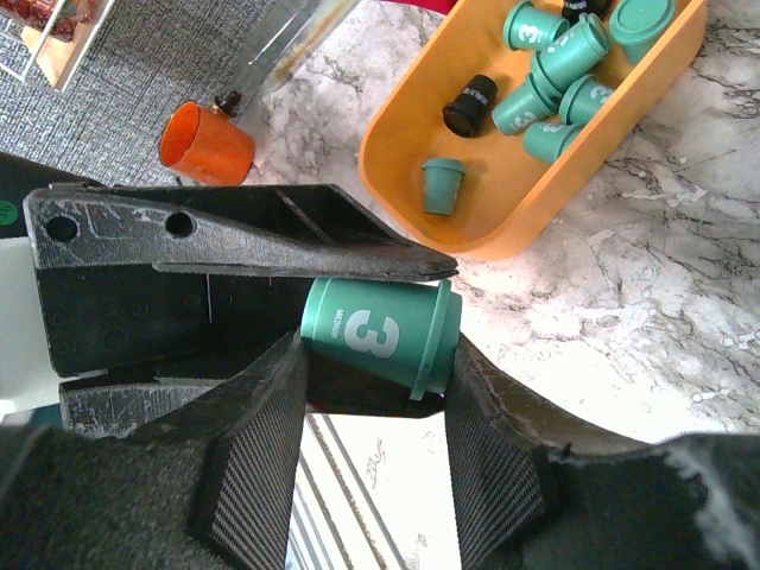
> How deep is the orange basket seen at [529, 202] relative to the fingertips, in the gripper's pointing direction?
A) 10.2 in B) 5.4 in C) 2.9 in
B) 5.4 in
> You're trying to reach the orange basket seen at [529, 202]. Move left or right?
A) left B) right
B) right
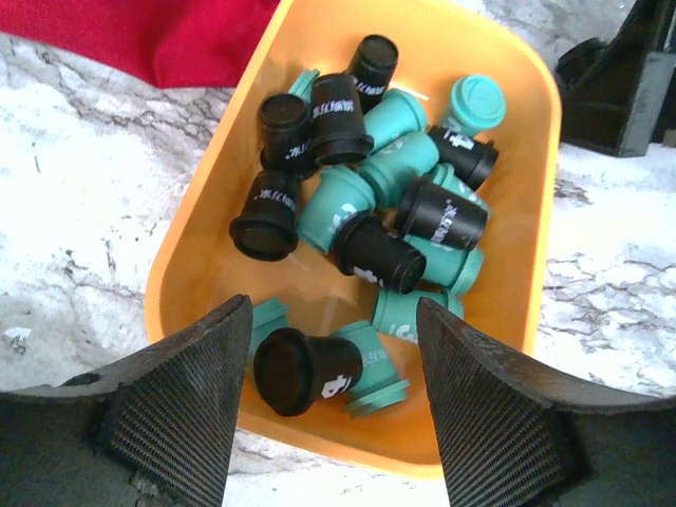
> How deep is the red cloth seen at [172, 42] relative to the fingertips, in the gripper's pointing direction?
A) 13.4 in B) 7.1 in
B) 7.1 in
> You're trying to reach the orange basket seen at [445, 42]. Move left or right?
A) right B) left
A) right
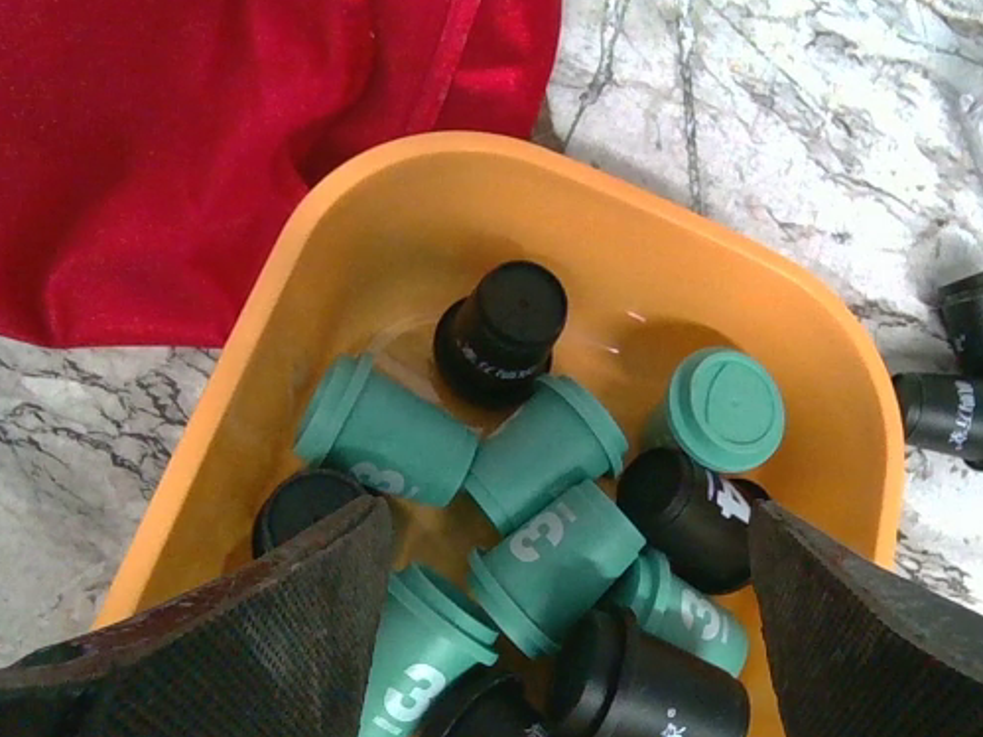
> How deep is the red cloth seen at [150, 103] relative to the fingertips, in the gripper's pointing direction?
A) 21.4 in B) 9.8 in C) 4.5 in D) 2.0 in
C) 4.5 in
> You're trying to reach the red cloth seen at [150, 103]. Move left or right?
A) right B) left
B) left
